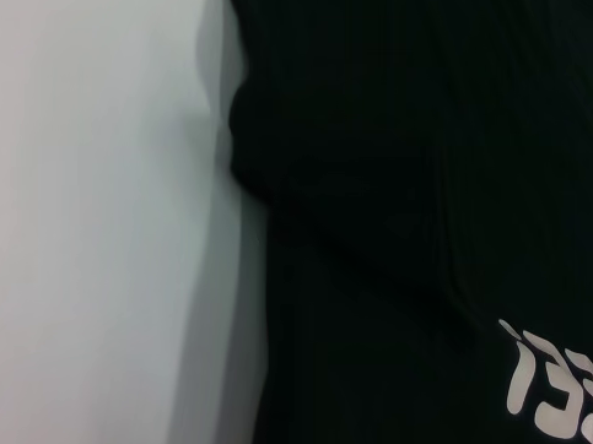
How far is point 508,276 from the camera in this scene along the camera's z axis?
1.235ft

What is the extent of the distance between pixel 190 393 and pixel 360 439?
6.2 cm

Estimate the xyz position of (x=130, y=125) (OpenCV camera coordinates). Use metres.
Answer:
(-0.052, -0.030, 0.237)

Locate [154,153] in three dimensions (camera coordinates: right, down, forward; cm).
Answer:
(-4.5, -2.2, 24.0)

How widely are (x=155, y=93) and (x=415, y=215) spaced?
0.095m

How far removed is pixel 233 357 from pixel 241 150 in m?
0.073

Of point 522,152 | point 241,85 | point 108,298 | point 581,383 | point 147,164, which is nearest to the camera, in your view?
point 108,298

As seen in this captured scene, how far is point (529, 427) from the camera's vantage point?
33.2cm

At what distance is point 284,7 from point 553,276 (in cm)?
21.2

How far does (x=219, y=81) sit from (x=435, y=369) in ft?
0.441

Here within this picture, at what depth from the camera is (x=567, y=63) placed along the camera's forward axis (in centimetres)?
55.8

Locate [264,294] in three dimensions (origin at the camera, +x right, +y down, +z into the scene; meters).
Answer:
(-0.011, 0.024, 0.250)

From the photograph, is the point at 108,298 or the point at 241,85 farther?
the point at 241,85

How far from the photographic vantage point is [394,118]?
0.352 m

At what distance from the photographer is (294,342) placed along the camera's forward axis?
0.241 metres

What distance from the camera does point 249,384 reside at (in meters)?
0.231

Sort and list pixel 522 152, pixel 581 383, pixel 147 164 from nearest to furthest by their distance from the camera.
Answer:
pixel 147 164, pixel 581 383, pixel 522 152

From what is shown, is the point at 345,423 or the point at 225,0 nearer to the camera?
the point at 345,423

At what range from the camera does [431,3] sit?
0.429 metres

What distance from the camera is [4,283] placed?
18.8 centimetres

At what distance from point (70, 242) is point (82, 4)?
0.084 metres

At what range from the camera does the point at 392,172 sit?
0.241m

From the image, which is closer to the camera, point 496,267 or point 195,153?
point 195,153
